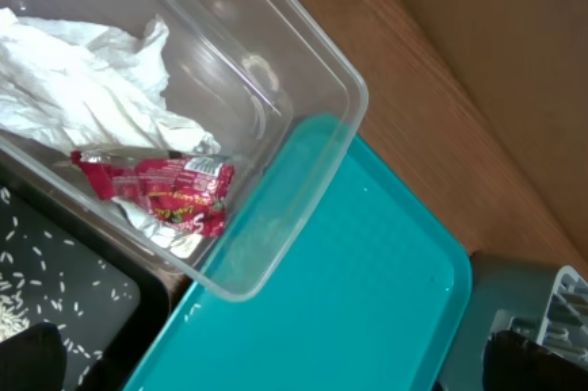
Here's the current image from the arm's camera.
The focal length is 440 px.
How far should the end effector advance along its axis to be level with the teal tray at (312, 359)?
About 23.2 centimeters, forward only.
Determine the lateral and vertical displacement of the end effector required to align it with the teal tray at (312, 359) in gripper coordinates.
The sideways and vertical offset from the gripper's axis to the teal tray at (312, 359) is 3.3 centimeters right and 25.1 centimeters down.
